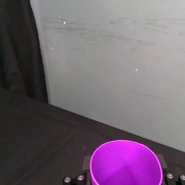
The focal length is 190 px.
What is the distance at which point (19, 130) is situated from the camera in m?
0.448

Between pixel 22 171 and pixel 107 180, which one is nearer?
pixel 107 180

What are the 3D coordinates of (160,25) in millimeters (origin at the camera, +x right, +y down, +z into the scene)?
(208, -205, 577)

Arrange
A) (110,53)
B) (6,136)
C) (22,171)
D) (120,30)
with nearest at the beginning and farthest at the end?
1. (22,171)
2. (6,136)
3. (120,30)
4. (110,53)

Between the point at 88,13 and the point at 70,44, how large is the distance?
0.505 feet

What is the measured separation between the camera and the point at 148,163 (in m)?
0.164

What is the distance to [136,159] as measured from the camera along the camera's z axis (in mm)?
174

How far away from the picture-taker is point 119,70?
0.718m

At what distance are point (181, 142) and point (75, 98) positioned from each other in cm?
49.9

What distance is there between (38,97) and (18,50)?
23.3 centimetres

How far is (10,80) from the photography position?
0.886 meters

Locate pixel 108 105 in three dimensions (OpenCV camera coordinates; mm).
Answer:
(70, 57, 812)

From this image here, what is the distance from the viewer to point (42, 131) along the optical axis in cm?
44.2

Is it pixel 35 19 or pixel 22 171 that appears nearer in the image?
pixel 22 171

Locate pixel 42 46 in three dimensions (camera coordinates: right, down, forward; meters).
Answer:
(-0.221, -0.208, 0.899)

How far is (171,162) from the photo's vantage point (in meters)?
0.338

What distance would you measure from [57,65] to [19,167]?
23.97 inches

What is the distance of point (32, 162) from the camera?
0.356 meters

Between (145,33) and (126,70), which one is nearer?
(145,33)

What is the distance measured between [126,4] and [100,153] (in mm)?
566

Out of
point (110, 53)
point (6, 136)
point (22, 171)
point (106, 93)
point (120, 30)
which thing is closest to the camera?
point (22, 171)

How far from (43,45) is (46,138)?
58.4 centimetres

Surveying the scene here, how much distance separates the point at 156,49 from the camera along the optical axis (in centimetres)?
60.9
